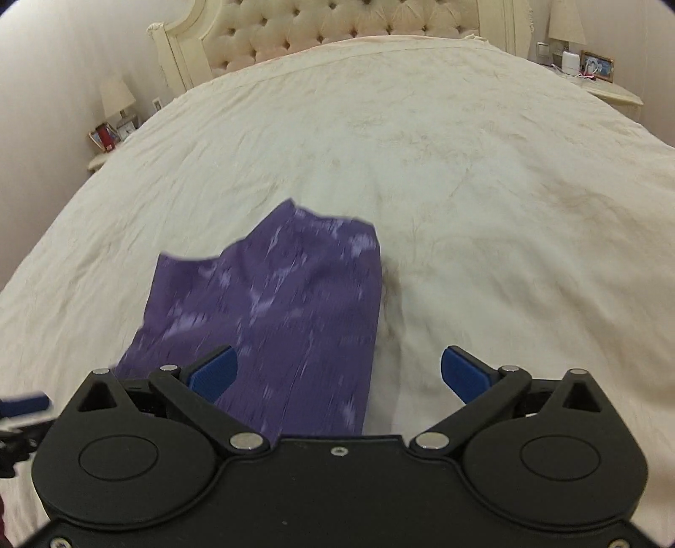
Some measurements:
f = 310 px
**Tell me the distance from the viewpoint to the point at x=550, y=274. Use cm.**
Approximately 26.6cm.

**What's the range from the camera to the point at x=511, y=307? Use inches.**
It's 10.1in away.

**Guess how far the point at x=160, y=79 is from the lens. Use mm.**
1157mm from the camera.

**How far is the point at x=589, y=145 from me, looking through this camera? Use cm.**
Roughly 39.9cm from the viewpoint.

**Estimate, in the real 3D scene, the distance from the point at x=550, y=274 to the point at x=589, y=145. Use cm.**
Around 37.0cm.

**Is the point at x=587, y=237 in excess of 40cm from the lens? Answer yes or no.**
no

